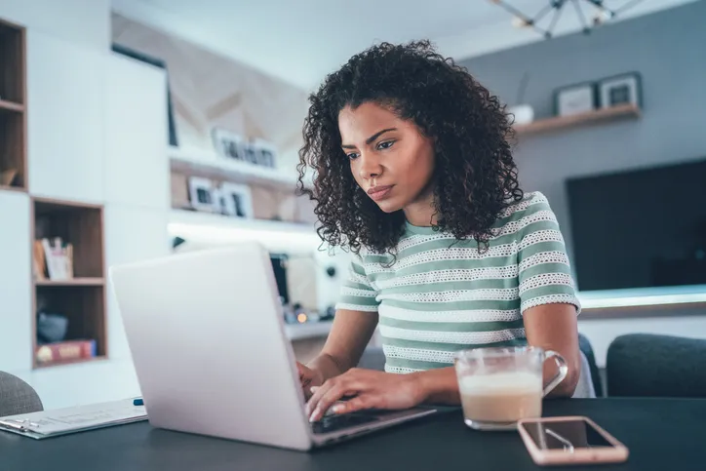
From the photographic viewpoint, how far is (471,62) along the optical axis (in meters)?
4.68

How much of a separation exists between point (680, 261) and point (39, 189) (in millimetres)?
3485

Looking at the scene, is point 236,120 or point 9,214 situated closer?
point 9,214

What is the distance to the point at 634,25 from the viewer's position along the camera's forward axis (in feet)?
13.4

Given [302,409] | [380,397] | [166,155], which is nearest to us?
[302,409]

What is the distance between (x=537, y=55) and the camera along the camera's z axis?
14.5 ft

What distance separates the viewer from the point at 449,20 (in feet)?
14.2

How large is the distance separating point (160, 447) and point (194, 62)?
380 cm

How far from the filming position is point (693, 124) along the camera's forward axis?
12.9ft

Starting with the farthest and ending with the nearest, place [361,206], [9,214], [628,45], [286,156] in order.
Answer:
1. [286,156]
2. [628,45]
3. [9,214]
4. [361,206]

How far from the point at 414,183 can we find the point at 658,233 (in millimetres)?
3196

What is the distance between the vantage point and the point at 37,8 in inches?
112

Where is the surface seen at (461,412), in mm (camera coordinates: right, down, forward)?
(146, 238, 868)

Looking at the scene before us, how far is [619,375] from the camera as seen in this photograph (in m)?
1.60

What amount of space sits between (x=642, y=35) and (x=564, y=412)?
387 centimetres

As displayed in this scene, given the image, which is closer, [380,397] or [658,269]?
[380,397]

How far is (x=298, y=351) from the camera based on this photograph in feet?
13.9

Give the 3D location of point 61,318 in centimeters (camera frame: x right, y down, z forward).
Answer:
(-133, 38, 295)

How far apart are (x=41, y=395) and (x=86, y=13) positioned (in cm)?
175

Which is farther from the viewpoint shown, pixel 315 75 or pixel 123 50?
pixel 315 75

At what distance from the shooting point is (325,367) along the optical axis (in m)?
1.25

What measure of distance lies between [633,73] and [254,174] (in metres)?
2.49

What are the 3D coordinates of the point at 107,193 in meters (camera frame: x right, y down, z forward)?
(-1.15, -0.20, 3.04)
